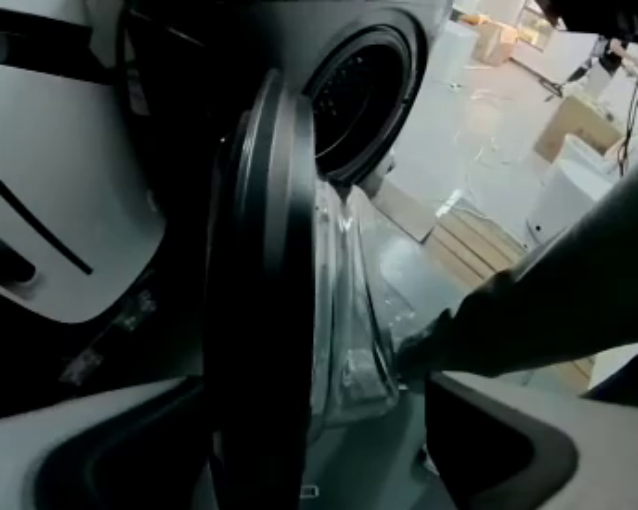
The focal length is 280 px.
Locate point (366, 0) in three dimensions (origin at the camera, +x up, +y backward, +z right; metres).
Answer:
(0.379, -0.326, 0.070)

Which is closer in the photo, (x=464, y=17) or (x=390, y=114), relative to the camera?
(x=390, y=114)

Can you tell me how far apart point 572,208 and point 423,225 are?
1.01m

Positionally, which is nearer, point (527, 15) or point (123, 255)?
point (123, 255)

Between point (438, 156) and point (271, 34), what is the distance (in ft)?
5.98

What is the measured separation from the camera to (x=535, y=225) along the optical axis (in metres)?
1.50

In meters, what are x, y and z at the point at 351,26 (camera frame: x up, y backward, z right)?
(0.351, -0.357, 0.050)

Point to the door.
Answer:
(251, 314)

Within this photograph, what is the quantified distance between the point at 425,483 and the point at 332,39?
993mm

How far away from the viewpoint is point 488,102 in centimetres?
255.4

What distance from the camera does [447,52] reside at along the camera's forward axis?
90.54 inches

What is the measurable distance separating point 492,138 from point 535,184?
57.1 centimetres

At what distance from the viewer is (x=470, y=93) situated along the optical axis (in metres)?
2.58

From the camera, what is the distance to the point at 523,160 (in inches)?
79.62

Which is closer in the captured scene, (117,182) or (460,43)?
(117,182)

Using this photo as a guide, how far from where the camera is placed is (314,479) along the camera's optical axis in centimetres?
59.2

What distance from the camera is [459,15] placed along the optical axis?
10.613ft

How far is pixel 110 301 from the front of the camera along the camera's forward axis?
497mm
